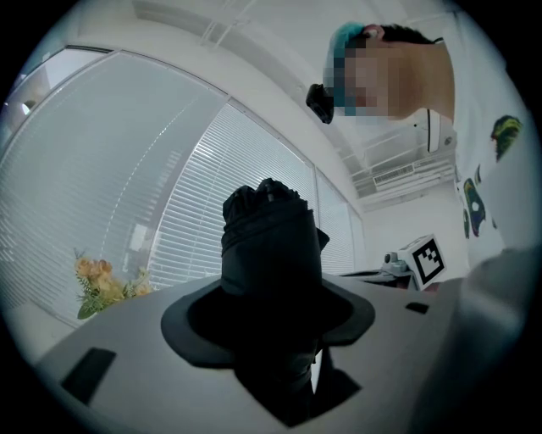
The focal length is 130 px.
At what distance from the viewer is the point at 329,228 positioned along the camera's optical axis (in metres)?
1.258

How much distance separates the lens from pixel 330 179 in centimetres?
164.2

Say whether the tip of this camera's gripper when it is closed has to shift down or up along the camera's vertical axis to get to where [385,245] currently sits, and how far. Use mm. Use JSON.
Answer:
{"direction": "down", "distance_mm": 592}

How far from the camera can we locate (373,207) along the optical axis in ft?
8.950

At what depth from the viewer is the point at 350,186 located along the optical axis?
8.245 feet

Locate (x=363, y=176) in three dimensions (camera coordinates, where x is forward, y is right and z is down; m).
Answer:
(2.711, 2.311, -0.985)

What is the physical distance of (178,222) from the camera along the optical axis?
0.426 meters

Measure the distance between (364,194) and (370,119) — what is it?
1.938m

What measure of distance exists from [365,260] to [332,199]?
1812 millimetres

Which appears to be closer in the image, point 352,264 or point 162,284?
point 162,284

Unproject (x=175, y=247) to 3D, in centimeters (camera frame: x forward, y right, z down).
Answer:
(40.0, -35.1, 11.7)

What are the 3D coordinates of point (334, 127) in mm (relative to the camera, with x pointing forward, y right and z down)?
(1826, 1092, -1539)

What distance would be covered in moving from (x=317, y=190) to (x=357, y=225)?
1.655m

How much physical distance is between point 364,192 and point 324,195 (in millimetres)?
2405

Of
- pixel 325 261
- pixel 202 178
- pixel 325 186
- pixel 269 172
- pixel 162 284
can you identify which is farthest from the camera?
pixel 325 186

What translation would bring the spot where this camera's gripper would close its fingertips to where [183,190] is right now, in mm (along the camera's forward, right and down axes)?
(351, -369, -160)

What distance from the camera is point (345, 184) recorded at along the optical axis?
2.200 metres

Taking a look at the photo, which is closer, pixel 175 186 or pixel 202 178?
pixel 175 186

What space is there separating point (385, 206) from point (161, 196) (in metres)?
3.895

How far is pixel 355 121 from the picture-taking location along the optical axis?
1578 millimetres

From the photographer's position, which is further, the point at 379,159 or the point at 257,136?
the point at 379,159

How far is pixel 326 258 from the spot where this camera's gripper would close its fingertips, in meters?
1.126

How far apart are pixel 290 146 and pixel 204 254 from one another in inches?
45.24

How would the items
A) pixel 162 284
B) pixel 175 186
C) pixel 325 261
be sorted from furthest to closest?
pixel 325 261
pixel 175 186
pixel 162 284

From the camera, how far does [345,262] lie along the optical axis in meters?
1.399

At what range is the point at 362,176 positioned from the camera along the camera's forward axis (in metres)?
2.721

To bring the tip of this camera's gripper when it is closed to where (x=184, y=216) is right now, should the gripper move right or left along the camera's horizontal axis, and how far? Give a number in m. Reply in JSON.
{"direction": "left", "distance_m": 0.350}
